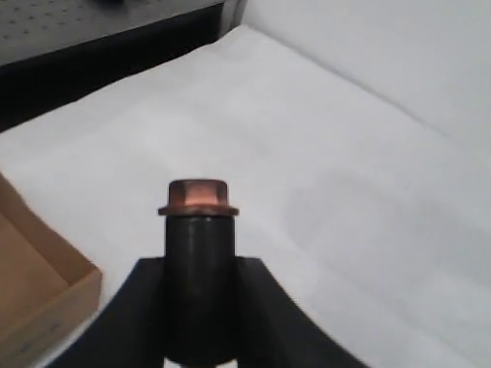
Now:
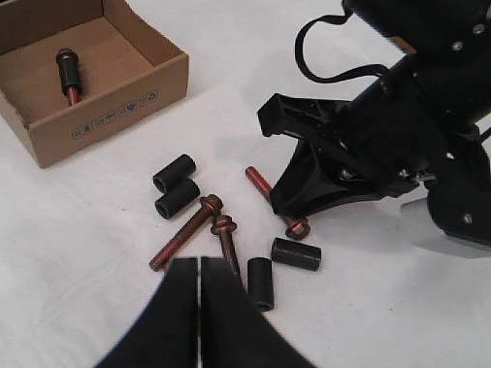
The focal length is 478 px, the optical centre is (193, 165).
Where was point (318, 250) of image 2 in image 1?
out of view
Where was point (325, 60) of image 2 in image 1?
[251, 248]
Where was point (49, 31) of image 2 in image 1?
out of view
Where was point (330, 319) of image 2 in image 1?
out of view
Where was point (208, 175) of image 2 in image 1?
out of view
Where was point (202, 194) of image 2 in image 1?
out of view
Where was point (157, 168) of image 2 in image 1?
out of view
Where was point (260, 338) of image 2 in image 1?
on the gripper
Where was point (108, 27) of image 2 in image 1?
out of view
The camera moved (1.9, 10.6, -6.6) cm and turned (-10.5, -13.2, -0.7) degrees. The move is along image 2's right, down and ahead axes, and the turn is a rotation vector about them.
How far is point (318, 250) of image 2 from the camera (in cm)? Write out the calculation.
In image 1: out of view, so can't triangulate
Depth ≈ 35.0 cm
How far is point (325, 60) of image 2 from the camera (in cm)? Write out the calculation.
In image 1: (251, 248)
Lens distortion: small
With the camera's turn undone = (251, 248) rotated by (10.5, 13.2, 0.7) degrees = (366, 163)
Shift in y = 163 − 60 = 103 px
Pixels from centre = 163 − 165 = -2 px
Depth = (focal length × move down − pixels from centre × move ahead) ÷ shift = (478 × 10.6 − (-2) × (-6.6)) ÷ 103 = (5066.8 − 13.2) ÷ 103 = 5053.6 ÷ 103 = 49.1 cm
